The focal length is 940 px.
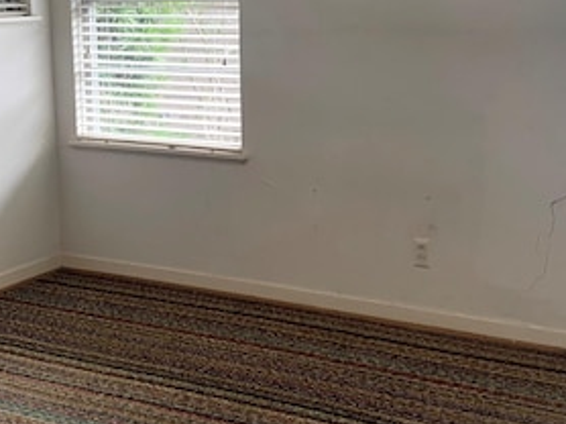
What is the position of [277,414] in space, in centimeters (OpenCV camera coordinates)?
(-2, 67, 322)

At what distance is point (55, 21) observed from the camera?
4540 mm

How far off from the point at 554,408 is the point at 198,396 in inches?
47.6

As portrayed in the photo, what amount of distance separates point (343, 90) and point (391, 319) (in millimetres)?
982

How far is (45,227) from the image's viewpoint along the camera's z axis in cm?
474

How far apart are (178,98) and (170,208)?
20.7 inches

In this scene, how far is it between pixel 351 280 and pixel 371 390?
757 mm

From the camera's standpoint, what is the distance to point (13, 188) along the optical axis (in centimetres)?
450

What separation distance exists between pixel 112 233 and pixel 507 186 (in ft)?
6.50

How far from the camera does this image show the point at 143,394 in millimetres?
3379

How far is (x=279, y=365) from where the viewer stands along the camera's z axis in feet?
11.9

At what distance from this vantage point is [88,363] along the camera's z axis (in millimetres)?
3651

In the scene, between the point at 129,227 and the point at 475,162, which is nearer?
the point at 475,162

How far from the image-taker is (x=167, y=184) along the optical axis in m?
4.43

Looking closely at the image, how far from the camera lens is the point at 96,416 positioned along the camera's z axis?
3.21 m

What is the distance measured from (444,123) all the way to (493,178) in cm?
29

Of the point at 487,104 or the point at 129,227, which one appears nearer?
the point at 487,104

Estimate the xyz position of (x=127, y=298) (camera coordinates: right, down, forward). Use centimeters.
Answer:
(-72, 39, 437)

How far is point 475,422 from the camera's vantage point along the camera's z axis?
3.16 m

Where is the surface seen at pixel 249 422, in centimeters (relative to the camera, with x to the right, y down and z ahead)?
(-11, 68, 317)

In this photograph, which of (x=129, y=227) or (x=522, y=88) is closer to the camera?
(x=522, y=88)
